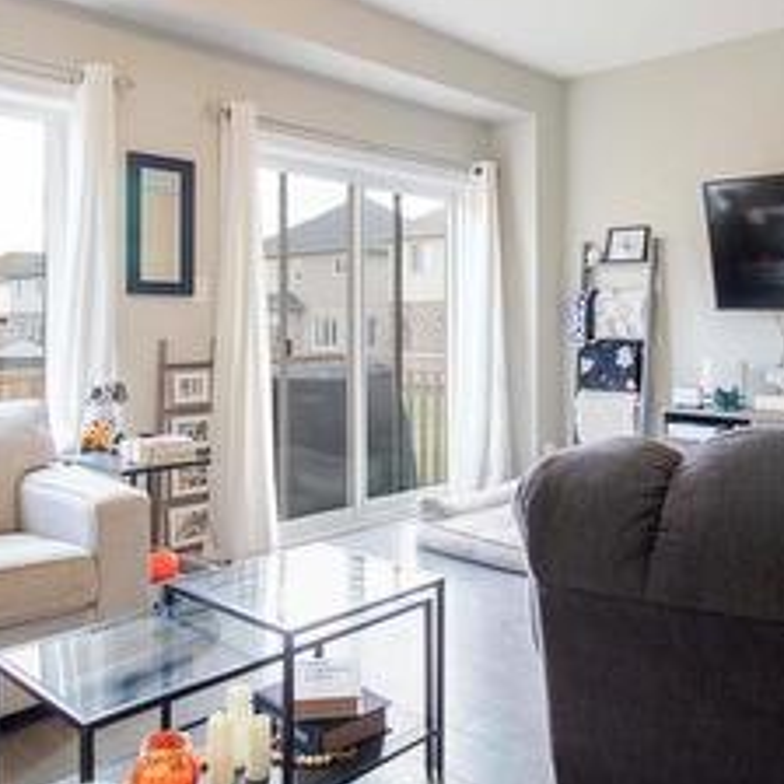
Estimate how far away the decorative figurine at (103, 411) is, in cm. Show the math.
Opposite edges: (109, 380), (101, 452)
Actual size: about 27.8 cm
Size in pixels = sqrt((109 - 101)^2 + (452 - 380)^2) = 72 px
Focal length: about 820 px
Depth = focal length * actual size / size in pixels = 820 * 27.8 / 72 = 316.6 cm
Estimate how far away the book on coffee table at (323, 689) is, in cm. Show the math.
Opposite edges: (292, 688), (363, 688)
Actual size: about 16.5 cm
Size in pixels = 363 - 292 = 71 px
Depth = focal length * actual size / size in pixels = 820 * 16.5 / 71 = 190.6 cm
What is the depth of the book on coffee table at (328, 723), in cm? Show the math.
Opposite edges: (256, 701), (390, 704)
Actual size: about 31.2 cm
Size in pixels = sqrt((390 - 256)^2 + (704 - 701)^2) = 134 px
Depth = focal length * actual size / size in pixels = 820 * 31.2 / 134 = 190.9 cm
